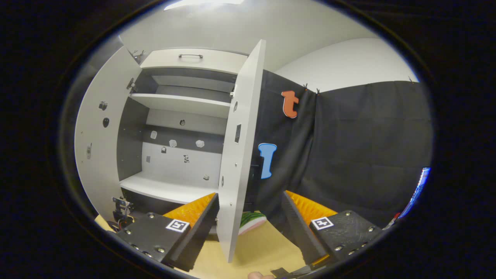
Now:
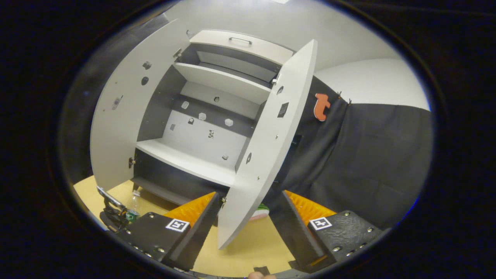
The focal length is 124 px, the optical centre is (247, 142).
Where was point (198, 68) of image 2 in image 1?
[153, 96]
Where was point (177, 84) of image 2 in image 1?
[140, 115]
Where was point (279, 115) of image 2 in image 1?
[235, 139]
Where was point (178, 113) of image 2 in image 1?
[149, 144]
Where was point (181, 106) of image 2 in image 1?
[151, 137]
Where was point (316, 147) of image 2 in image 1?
[294, 144]
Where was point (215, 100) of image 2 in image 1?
[181, 124]
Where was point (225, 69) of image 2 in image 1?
[183, 88]
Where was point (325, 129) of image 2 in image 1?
[299, 125]
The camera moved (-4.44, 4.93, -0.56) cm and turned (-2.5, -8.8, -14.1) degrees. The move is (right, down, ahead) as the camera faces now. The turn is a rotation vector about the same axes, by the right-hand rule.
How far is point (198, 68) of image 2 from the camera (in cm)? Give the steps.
Match in image 1: (153, 96)
Lens distortion: too large to triangulate
Depth ≈ 39.3 cm
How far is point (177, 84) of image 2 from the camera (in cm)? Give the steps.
Match in image 1: (140, 115)
Lens distortion: too large to triangulate
Depth ≈ 50.8 cm
